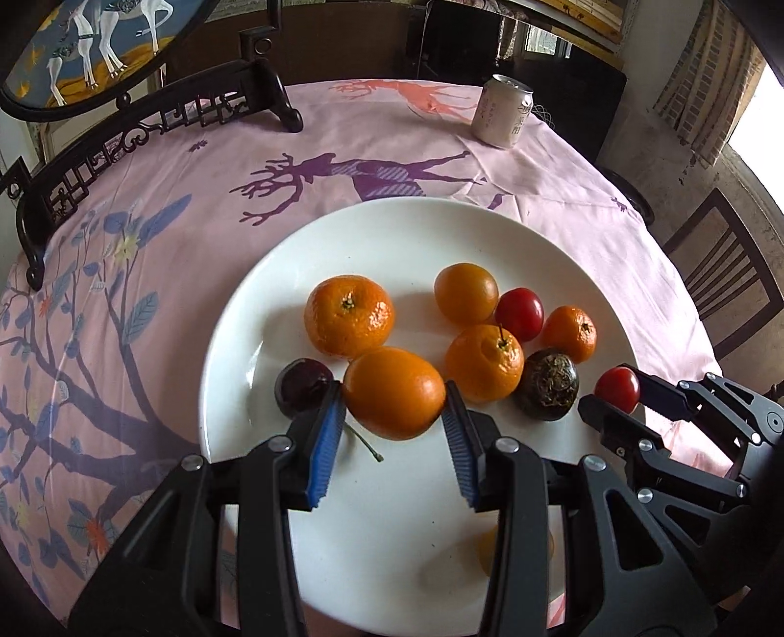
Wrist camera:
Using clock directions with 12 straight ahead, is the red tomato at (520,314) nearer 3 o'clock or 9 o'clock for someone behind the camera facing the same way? 3 o'clock
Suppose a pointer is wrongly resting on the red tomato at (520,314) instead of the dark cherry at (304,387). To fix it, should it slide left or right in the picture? left
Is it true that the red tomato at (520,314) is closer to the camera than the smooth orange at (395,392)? no
